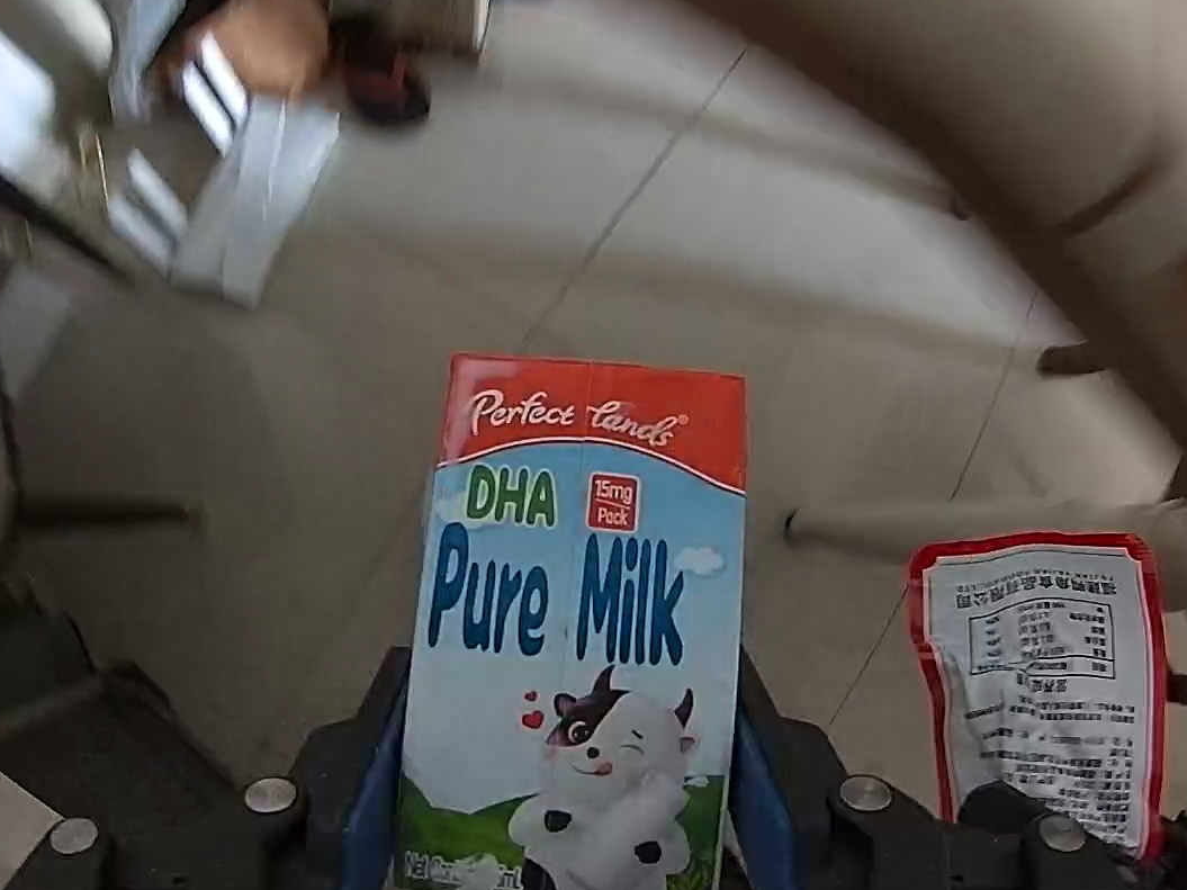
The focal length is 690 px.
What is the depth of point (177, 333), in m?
0.757
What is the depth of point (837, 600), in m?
0.830
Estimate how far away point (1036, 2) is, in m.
0.078
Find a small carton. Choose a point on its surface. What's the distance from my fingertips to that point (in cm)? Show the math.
Where the fingertips would meet: at (563, 658), depth ~ 13.1 cm
Small carton: at (567, 745), depth ~ 9.2 cm
Ahead = object depth - fingertip depth = 9.2 - 13.1 = -3.9 cm
Right of the fingertips ~ 0.1 cm
Down from the fingertips ~ 0.3 cm
Straight-line distance = sqrt(ahead**2 + right**2 + down**2) = sqrt((-3.9)**2 + 0.1**2 + 0.3**2) = 3.9 cm
